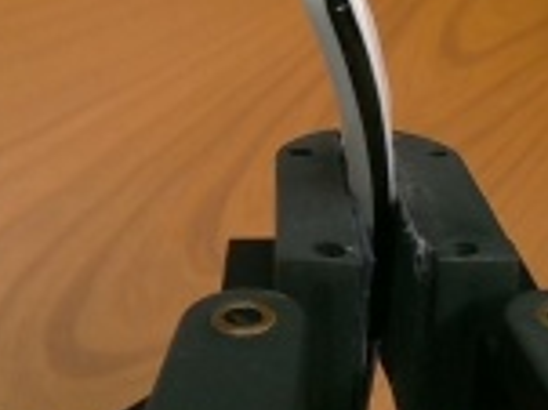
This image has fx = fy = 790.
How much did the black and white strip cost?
Can't tell from the photo
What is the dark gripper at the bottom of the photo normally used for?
It is used for grasping and holding objects.
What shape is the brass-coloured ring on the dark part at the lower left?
Round
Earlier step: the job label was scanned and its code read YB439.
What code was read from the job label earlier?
The code read from the job label was YB439.
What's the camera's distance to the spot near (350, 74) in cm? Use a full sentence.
The spot near (350, 74) lies at roughly 9.2 centimetres from the camera.
